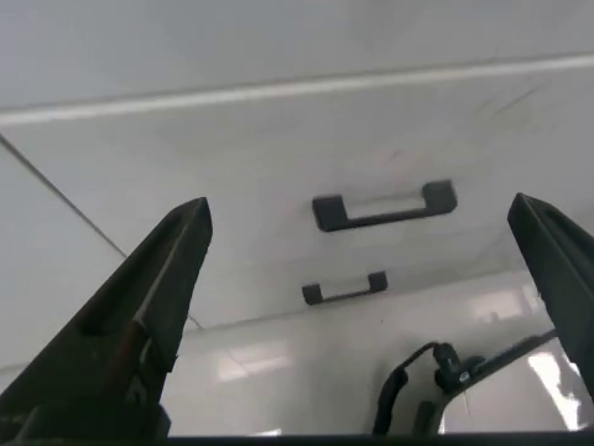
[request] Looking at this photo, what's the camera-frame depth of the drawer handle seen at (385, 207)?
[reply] 339 millimetres
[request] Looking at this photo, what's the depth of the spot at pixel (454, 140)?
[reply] 278 millimetres
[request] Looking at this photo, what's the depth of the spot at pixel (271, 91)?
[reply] 213 millimetres
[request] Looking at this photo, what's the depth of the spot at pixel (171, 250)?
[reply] 104 millimetres
